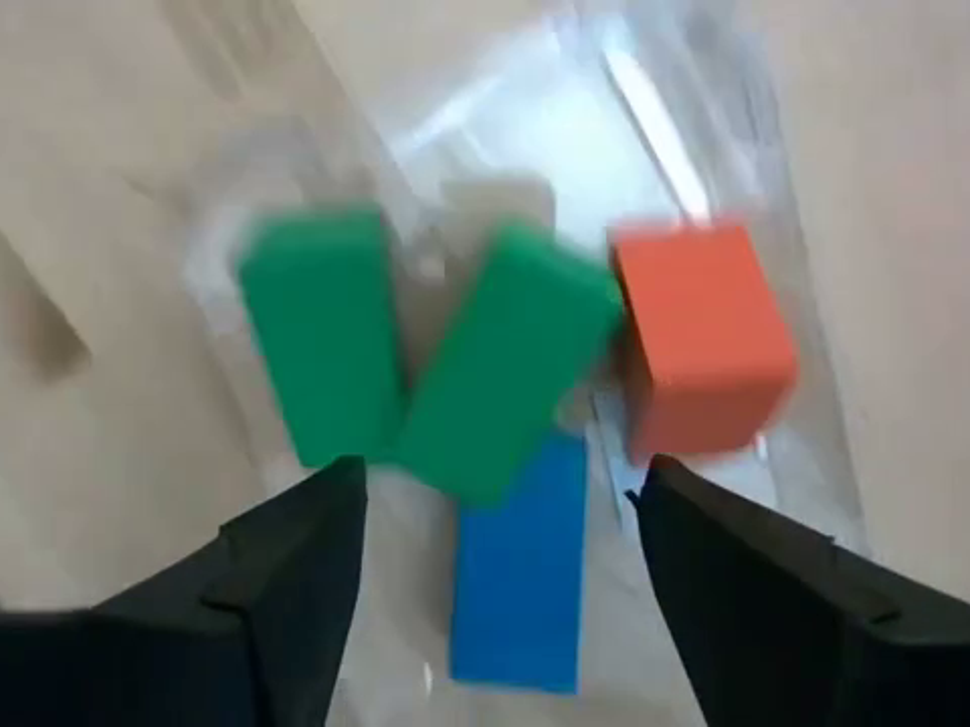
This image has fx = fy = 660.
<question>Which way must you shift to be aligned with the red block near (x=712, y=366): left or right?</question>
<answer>Right</answer>
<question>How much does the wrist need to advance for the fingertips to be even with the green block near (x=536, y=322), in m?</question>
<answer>0.030 m</answer>
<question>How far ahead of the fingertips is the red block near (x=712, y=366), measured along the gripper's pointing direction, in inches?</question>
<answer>0.9 in</answer>
